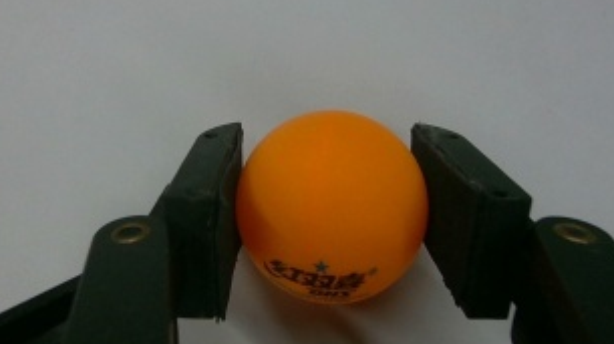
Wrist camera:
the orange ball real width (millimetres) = 34
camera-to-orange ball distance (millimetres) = 68
